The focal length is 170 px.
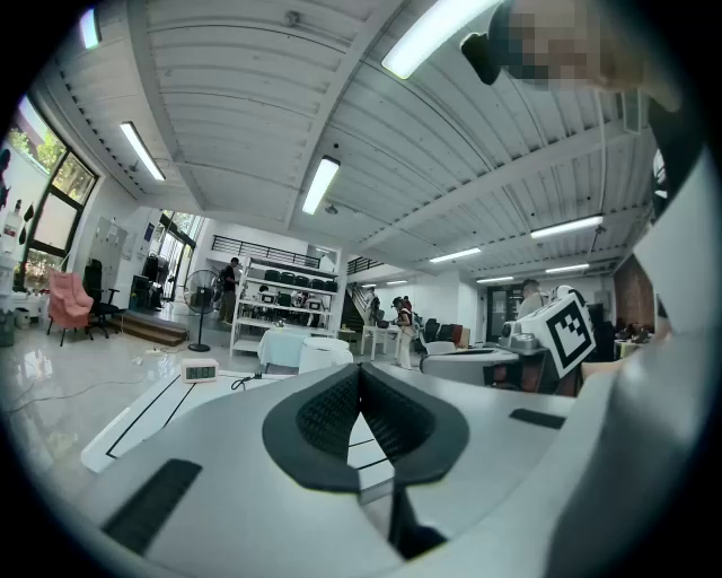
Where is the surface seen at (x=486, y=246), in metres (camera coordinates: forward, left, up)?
(3.254, -2.874, 0.840)

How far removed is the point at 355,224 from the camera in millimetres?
3339

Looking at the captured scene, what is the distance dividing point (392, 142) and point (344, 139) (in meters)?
0.51

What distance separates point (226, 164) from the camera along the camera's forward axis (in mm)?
1738

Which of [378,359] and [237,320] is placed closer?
[237,320]

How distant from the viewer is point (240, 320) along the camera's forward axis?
2.64m

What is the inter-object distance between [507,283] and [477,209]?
3.49 metres

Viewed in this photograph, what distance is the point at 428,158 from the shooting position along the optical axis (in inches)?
62.97

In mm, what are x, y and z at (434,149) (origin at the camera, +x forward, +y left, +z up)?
(1456, -817, 1446)

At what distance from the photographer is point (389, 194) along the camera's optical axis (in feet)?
7.70

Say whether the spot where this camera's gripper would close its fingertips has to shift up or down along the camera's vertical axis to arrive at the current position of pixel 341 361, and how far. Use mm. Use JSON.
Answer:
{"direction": "down", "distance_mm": 129}

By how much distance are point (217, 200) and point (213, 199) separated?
7.5 centimetres

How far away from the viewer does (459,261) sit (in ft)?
13.86

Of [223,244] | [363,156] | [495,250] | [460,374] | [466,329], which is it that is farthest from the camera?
[223,244]

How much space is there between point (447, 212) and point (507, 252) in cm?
219.4

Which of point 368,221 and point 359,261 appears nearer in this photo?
point 368,221

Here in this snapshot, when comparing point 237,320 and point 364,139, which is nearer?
point 364,139

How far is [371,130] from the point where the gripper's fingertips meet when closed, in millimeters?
2031

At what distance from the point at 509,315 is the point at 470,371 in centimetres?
594.1

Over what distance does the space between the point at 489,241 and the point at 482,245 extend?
0.826 ft

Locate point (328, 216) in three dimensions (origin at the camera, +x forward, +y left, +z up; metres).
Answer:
(3.130, 0.579, 1.311)

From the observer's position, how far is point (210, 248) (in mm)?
5035

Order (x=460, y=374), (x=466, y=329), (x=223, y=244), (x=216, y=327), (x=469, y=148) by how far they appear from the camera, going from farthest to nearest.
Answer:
(x=223, y=244)
(x=466, y=329)
(x=216, y=327)
(x=469, y=148)
(x=460, y=374)

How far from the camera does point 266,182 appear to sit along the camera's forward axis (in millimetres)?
2188

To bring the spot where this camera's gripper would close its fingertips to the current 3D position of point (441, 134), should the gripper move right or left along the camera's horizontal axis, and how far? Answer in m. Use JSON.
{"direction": "right", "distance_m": 0.813}

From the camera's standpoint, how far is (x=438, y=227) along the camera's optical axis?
9.834 feet

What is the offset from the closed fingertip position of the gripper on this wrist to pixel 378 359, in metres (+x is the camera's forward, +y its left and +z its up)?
(3.616, -0.446, -1.698)
